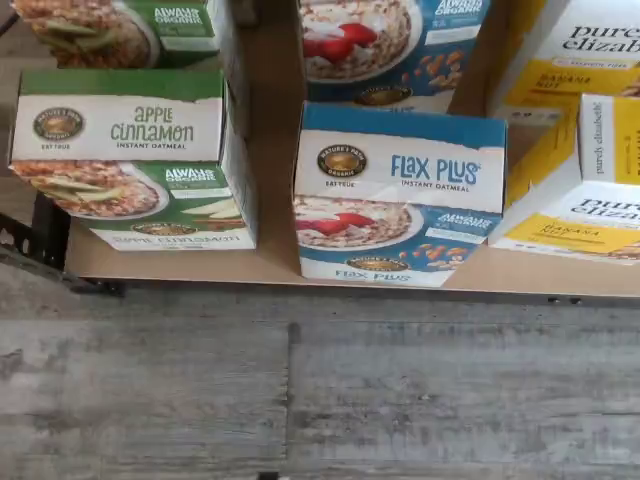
The distance between the lens and the yellow purely elizabeth carton near (580,180) is 36 cm.
As far as I can tell, the spot at pixel (269,399) is 60 cm from the camera.
The distance from the camera to the green apple cinnamon carton near (131,161) comes out to 35 cm.
distance from the spot at pixel (51,343) to the yellow purely elizabeth carton near (580,180) is roughly 52 cm
The spot at pixel (51,343) is at a depth of 61 cm.
Between the bottom shelf near (275,210) and the green apple cinnamon carton near (131,161), the distance is 21 cm.
